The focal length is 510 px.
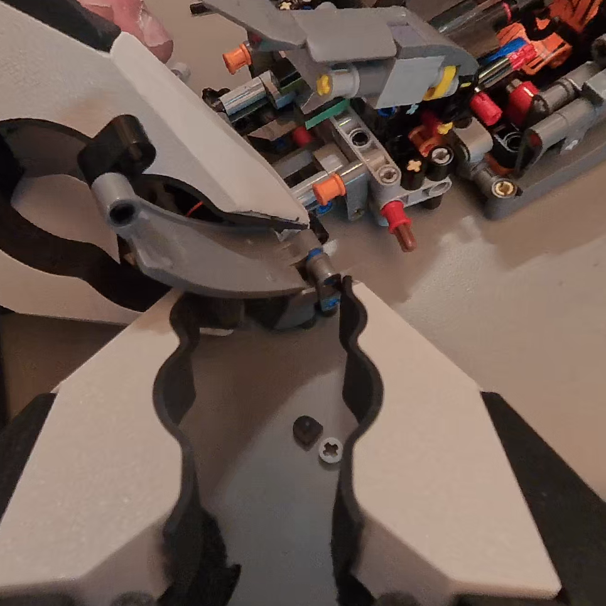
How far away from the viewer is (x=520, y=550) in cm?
6.6

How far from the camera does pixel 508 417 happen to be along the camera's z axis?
89mm

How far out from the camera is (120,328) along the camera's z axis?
177 millimetres

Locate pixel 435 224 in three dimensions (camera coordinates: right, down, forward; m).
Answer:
(0.045, -0.026, 0.179)

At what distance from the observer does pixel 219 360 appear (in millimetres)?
168

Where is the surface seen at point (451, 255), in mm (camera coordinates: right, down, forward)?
(49, -15, 174)

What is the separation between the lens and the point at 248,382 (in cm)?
16.4

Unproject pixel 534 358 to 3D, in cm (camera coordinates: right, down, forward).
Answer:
(7.0, 1.8, 15.9)

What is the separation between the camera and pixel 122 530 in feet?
0.211

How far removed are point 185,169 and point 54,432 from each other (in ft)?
0.222

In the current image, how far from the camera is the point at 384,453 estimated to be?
8.0 cm

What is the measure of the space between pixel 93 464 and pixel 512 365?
5.03 inches

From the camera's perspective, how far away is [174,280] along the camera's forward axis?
0.344 feet

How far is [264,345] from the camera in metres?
0.169
